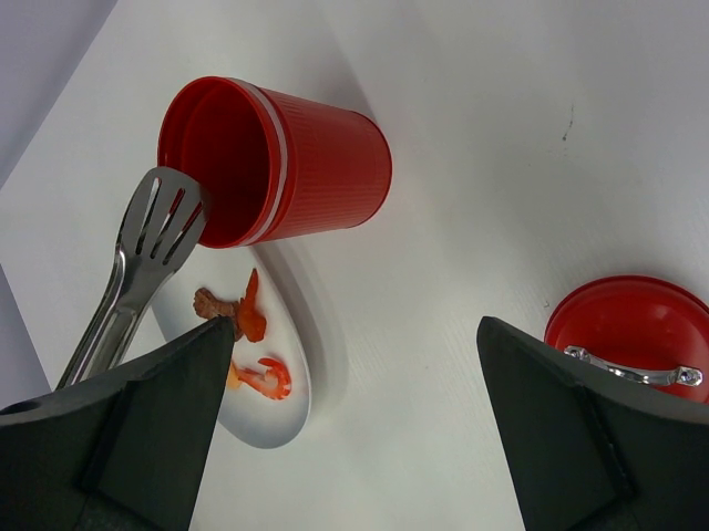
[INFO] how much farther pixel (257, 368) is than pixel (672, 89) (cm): 22.0
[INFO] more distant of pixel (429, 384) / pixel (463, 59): pixel (429, 384)
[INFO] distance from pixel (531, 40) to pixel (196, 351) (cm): 30.3
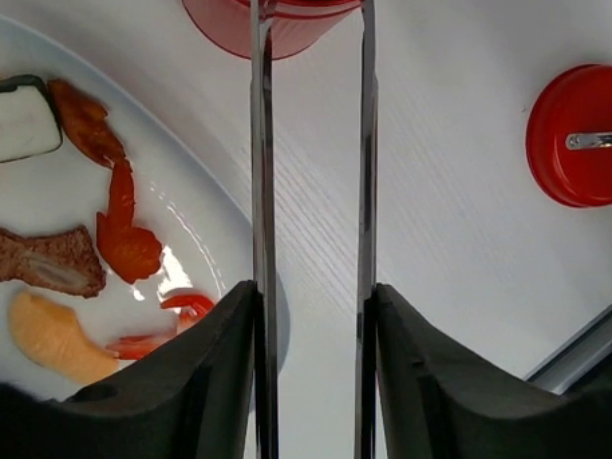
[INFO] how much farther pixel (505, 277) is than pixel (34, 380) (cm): 7.2
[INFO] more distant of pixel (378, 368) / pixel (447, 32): pixel (447, 32)
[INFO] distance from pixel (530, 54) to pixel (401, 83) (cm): 10.4
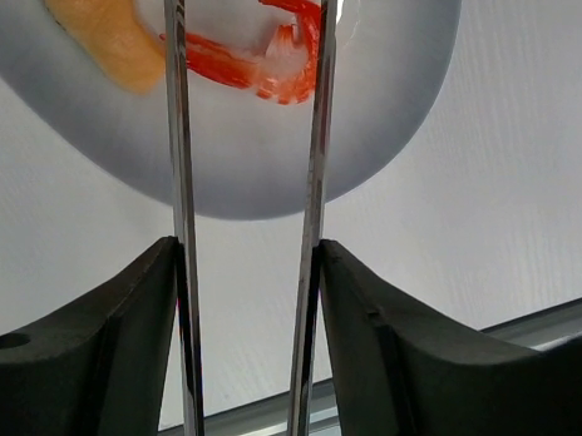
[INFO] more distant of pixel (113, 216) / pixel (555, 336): pixel (555, 336)
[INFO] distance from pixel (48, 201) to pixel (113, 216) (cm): 3.3
